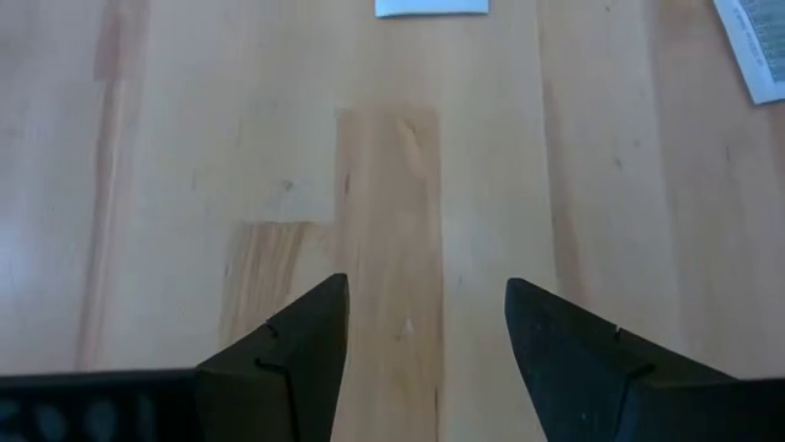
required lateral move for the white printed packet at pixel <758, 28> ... Right
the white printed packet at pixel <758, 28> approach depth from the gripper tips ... 88 millimetres
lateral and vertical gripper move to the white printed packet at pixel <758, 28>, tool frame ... Right: 142 millimetres, up: 76 millimetres
